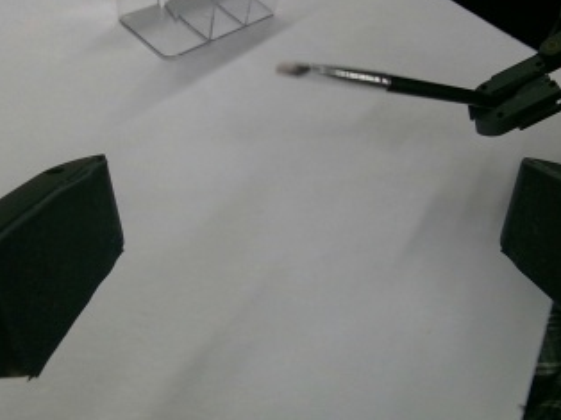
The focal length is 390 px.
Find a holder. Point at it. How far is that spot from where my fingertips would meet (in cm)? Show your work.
Where the fingertips would meet: pixel (306, 188), depth: about 10.8 cm
Holder: pixel (177, 20), depth: about 30.0 cm
Forward = object depth - fingertip depth = 30.0 - 10.8 = 19.2 cm
Right of the fingertips: about -9.2 cm
Down from the fingertips: about -13.9 cm
Distance = sqrt(forward^2 + right^2 + down^2) = sqrt(19.2^2 + (-9.2)^2 + (-13.9)^2) = 25.4 cm
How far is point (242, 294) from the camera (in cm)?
20.5
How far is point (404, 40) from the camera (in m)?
0.395
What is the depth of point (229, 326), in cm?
19.4
